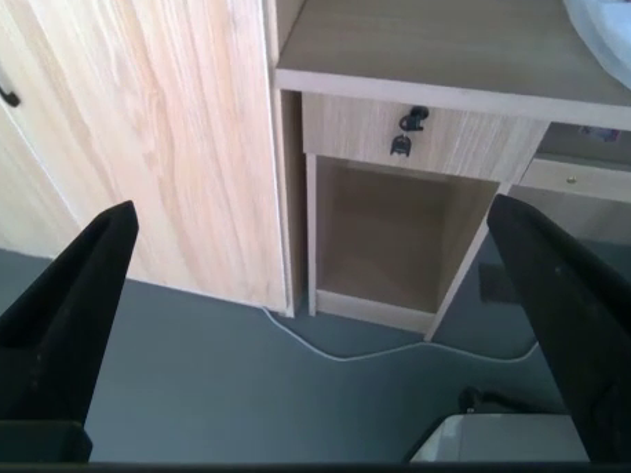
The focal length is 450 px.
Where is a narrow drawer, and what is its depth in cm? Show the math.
Pixel: (471, 144)
Edges: (304, 124), (534, 152)
Span in pixels = sqrt((534 - 304)^2 + (152 - 124)^2) = 232 px
Real span: about 29.6 cm
Depth = focal length * real span / span in pixels = 450 * 29.6 / 232 = 57.4 cm
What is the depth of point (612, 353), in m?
0.083
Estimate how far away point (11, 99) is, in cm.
66.8
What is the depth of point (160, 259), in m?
0.952
